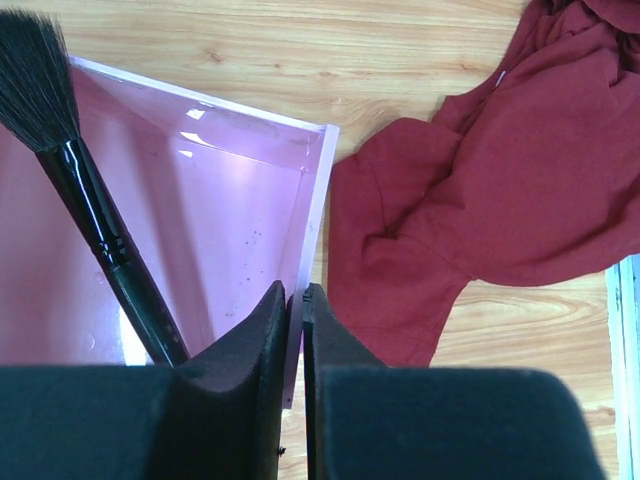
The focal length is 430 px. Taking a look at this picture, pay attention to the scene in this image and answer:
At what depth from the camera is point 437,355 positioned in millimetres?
411

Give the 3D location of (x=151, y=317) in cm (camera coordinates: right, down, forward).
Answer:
(-6.2, 2.8, 15.7)

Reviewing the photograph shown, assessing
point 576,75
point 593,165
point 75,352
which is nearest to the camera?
point 75,352

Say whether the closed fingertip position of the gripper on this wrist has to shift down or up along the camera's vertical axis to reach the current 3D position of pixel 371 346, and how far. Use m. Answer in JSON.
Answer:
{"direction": "down", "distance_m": 0.078}

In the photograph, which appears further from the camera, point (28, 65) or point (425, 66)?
point (425, 66)

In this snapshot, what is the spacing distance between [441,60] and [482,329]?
0.872 ft

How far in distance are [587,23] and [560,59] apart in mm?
44

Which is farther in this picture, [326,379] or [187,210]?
[187,210]

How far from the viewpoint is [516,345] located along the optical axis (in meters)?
0.43

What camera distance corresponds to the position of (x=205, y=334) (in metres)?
0.21

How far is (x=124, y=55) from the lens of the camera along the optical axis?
360 mm

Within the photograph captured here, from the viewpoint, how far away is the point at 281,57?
1.271ft

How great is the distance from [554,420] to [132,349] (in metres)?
0.20

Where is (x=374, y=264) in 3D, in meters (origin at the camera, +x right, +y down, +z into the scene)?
(0.047, 0.021, 0.375)

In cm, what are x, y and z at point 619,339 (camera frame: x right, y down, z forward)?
(32.1, 10.7, 46.1)

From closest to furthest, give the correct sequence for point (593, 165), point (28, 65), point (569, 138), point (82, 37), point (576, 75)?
point (28, 65)
point (82, 37)
point (576, 75)
point (569, 138)
point (593, 165)

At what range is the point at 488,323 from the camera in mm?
423

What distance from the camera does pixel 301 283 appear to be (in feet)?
0.45

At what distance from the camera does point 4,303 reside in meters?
0.18

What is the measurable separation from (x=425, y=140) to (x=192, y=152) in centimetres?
24.5

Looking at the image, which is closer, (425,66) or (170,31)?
(170,31)

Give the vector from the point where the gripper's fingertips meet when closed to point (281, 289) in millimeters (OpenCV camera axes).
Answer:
(-5, -3, -13)

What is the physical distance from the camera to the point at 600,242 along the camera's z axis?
1.426 feet

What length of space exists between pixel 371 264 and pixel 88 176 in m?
0.27

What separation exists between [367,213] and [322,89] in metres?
0.12

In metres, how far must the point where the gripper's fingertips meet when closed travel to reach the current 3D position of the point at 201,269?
0.08

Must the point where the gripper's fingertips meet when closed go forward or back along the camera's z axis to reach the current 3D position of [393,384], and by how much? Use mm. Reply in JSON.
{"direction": "back", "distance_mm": 116}
